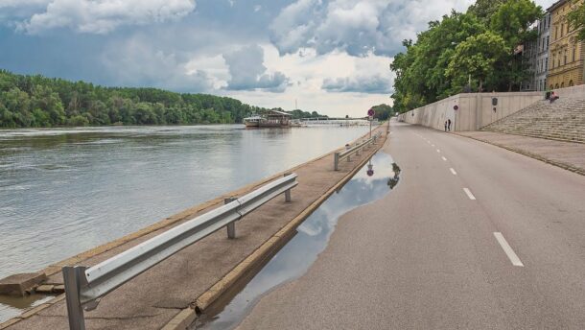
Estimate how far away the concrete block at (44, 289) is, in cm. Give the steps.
Edge pixels: (35, 289), (52, 289)
True size ≈ 20.6 cm
Size in pixels = 52 - 35 = 17 px
Focal length ≈ 460 px
Depth = focal length · true size / size in pixels = 460 · 20.6 / 17 = 557.4 cm
